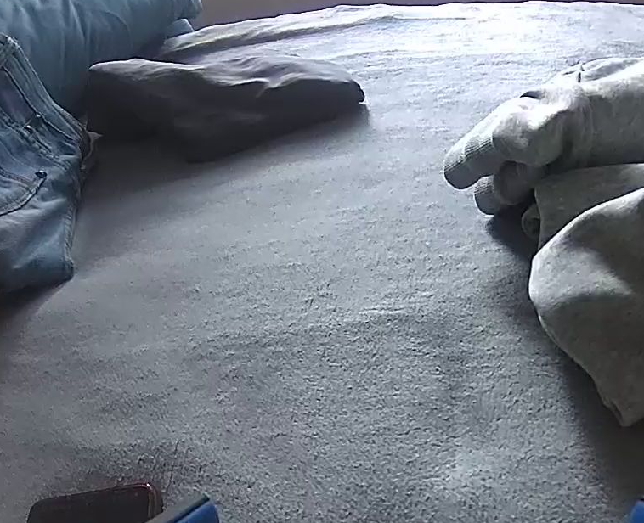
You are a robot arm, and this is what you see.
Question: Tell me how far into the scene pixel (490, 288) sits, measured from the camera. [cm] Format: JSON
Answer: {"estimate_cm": 33.7}

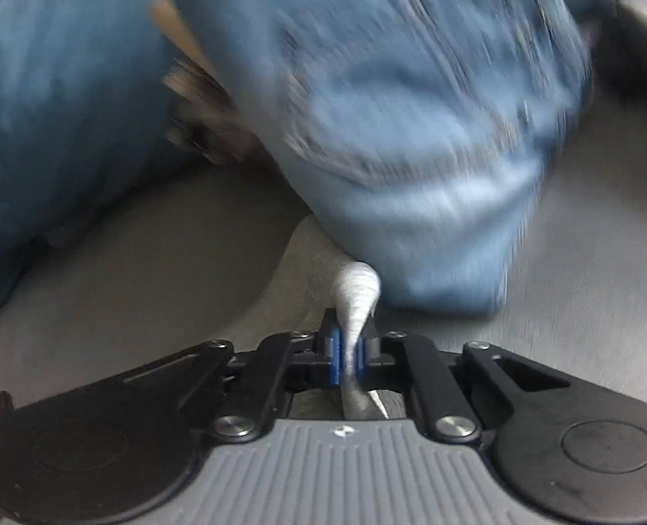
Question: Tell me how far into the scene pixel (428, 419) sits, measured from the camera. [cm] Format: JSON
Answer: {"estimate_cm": 6.4}

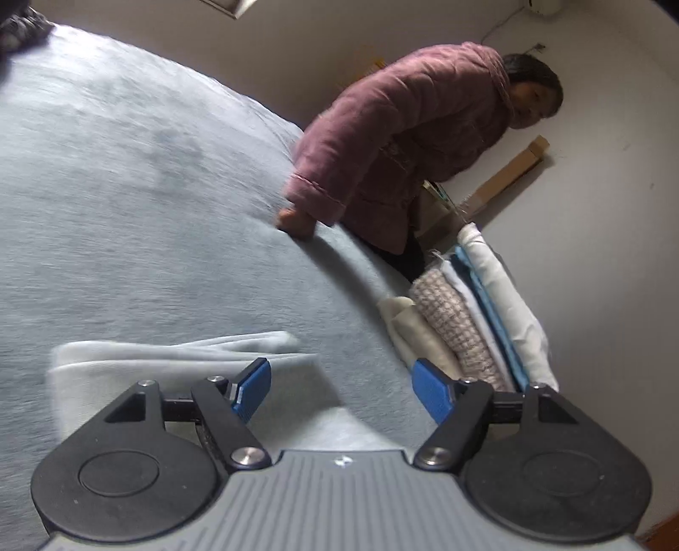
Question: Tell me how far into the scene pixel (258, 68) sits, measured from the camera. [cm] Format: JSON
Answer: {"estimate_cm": 120.9}

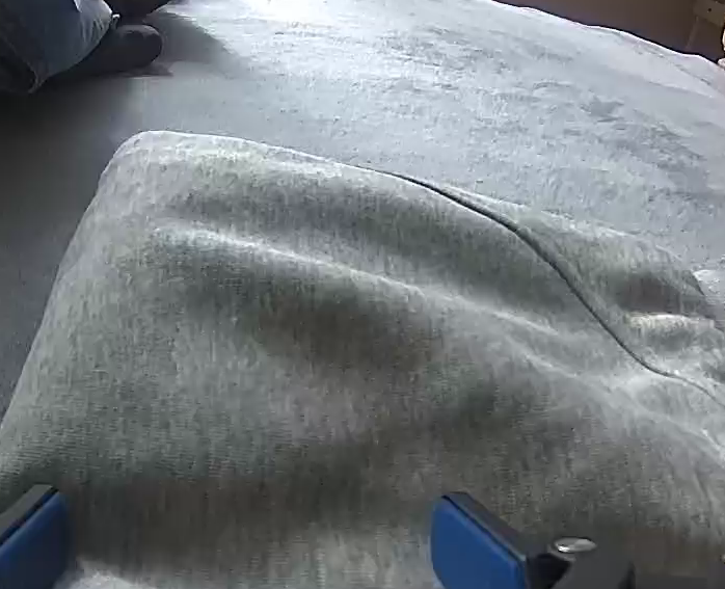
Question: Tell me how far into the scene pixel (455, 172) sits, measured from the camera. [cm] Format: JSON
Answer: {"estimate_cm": 40.7}

